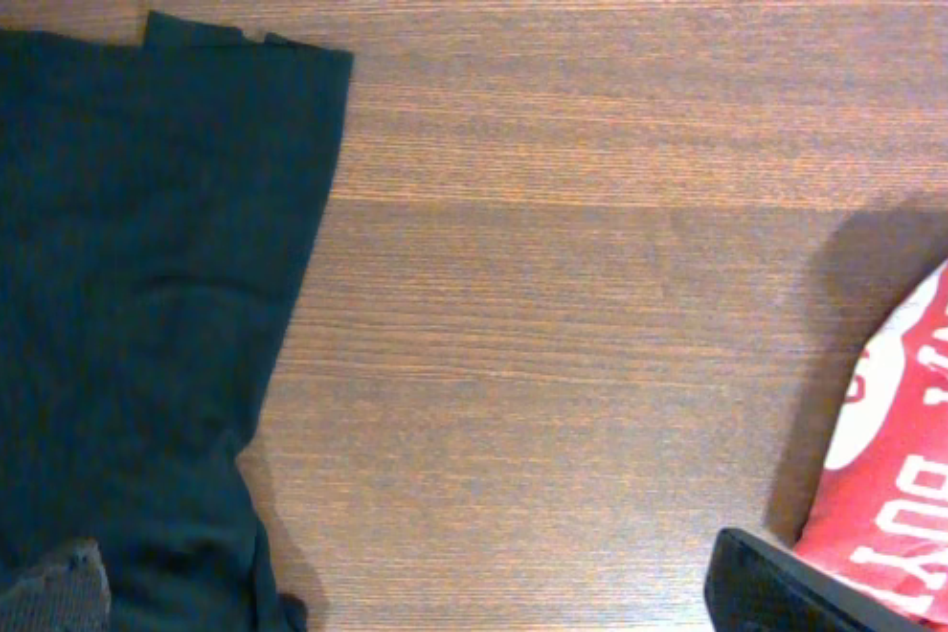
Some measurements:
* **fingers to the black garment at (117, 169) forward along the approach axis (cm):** 30.1
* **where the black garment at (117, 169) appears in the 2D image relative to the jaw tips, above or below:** above
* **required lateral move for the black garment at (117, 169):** left
